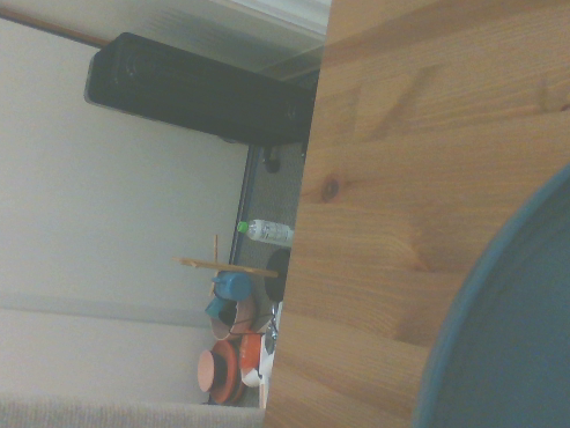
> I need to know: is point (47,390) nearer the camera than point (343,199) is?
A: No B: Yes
A
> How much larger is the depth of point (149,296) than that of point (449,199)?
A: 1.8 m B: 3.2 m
A
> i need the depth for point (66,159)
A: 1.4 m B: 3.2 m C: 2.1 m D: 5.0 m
C
